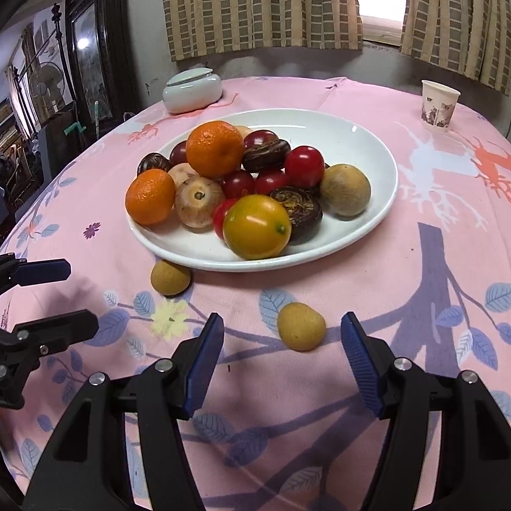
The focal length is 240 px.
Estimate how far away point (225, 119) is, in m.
0.280
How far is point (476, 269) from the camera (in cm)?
15.3
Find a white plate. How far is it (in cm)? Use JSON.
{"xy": [381, 187], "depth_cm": 18.4}
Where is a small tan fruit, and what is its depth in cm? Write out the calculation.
Pixel: (301, 326)
Opposite edges: (277, 316), (323, 339)
Apparent size = √((323 - 277)² + (339 - 316)²) = 51 px
True size ≈ 2.8 cm
Depth = focal length × true size / apparent size = 240 × 2.8 / 51 = 13.2 cm
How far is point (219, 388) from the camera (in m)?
0.121
